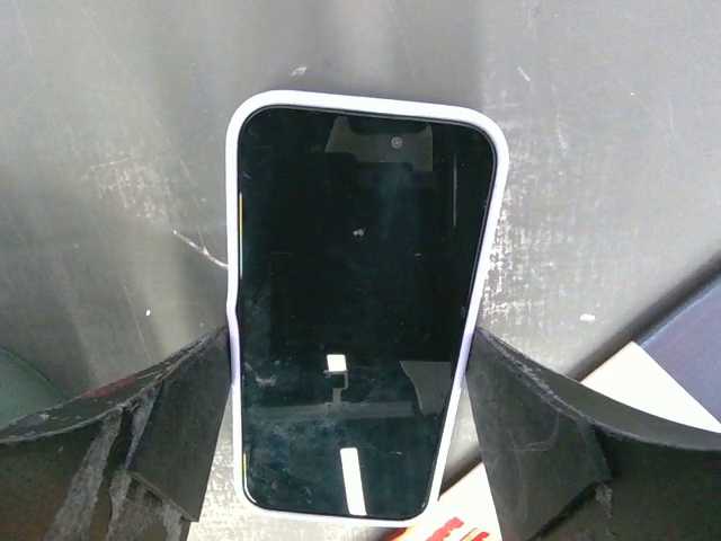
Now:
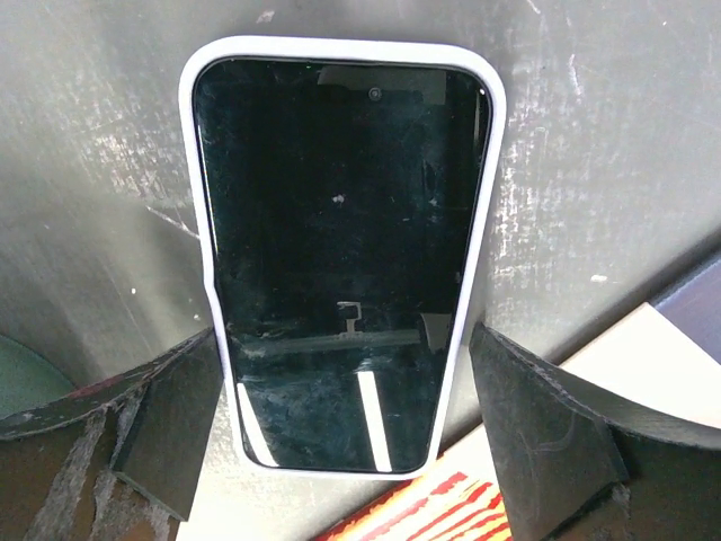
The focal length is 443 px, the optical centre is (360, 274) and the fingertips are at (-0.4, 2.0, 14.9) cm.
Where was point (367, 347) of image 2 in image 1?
[375, 379]
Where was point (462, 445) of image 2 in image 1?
[459, 487]
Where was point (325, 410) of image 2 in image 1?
[328, 445]
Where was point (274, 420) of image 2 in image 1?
[276, 455]
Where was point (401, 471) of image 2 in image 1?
[400, 517]
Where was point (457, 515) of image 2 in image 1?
out of view
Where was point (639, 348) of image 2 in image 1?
[628, 388]
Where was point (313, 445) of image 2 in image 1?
[313, 485]
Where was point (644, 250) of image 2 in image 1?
[628, 292]
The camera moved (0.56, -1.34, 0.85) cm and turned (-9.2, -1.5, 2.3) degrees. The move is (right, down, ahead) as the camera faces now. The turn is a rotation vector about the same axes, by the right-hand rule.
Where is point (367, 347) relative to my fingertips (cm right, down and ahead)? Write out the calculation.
In image 1: (375, 379)
Lens distortion: small
Without the rotation = (375, 379) rotated by (9.2, 1.5, -2.3) degrees = (389, 305)
Shift in y = 305 - 347 = -42 px
Pixels from centre = 305 - 274 = 31 px
Depth = (focal length * move down - pixels from centre * move ahead) / shift = (443 * (-1.34) - 31 * 0.85) / (-42) = (-593.62 - 26.35) / (-42) = -619.97 / (-42) = 14.8 cm
Right of the camera = (x - centre x) * depth / focal length = (367 - 360) * 14.8 / 443 = 0.2 cm
Down from the camera = (y - centre y) * depth / focal length = (347 - 274) * 14.8 / 443 = 2.4 cm
From the fingertips = (right, down, depth) - fingertips = (0.2, 2.4, 14.8) - (-0.4, 2.0, 14.9) = (0.6, 0.4, -0.1) cm
Between the fingers? yes
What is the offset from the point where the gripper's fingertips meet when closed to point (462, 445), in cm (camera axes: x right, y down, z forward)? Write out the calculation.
In image 1: (459, 487)
Lens distortion: small
Without the rotation = (459, 487) rotated by (9.2, 1.5, -2.3) degrees = (472, 402)
Shift in y = 402 - 445 = -43 px
Pixels from centre = 402 - 274 = 128 px
Depth = (focal length * move down - pixels from centre * move ahead) / shift = (443 * (-1.34) - 128 * 0.85) / (-43) = (-593.62 - 108.8) / (-43) = -702.42 / (-43) = 16.3 cm
Right of the camera = (x - centre x) * depth / focal length = (462 - 360) * 16.3 / 443 = 3.8 cm
Down from the camera = (y - centre y) * depth / focal length = (445 - 274) * 16.3 / 443 = 6.3 cm
From the fingertips = (right, down, depth) - fingertips = (3.8, 6.3, 16.3) - (-0.4, 2.0, 14.9) = (4.2, 4.3, 1.4) cm
Between the fingers? no
